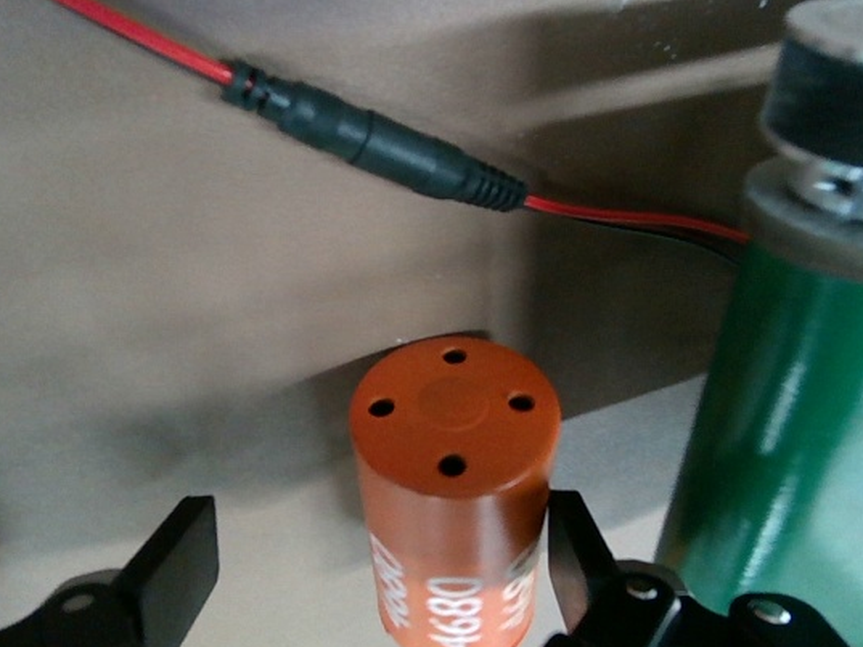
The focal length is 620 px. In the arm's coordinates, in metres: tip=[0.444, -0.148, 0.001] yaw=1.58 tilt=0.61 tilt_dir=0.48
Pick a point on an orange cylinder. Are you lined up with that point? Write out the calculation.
Orange cylinder: at (457, 418)
Going straight down, the gripper lands at: (385, 512)
Offset right in the picture ≈ 0.014 m
Offset up in the picture ≈ 0.048 m
Picture right, in the arm's axes = (cos(yaw), sin(yaw)) = (cos(1.58), sin(1.58)) = (-0.009, 1.000)
Picture up, in the arm's axes = (-sin(yaw), cos(yaw)) = (-1.000, -0.009)
Move = offset right × picture right + offset up × picture up = 0.014 × (-0.009, 1.000) + 0.048 × (-1.000, -0.009) = (-0.048, 0.014) m
Goal = tip + move = (0.444, -0.148) + (-0.048, 0.014) = (0.396, -0.134) m
Distance to move = √((-0.048)² + 0.014²) = 0.050 m
Lined up (within 0.02 m)? 0.050 ≥ 0.02, so no
